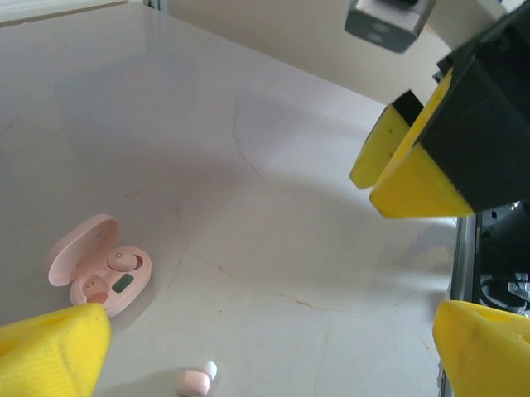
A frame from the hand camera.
In image coordinates, the gripper lies on the following side of the pink lid located at (94,236): right.
To sit at the horizontal centre of the frame, the pink case located at (76,260) should move right.
In image coordinates, the gripper lies on the following side of the pink earbud located at (122,260): right.
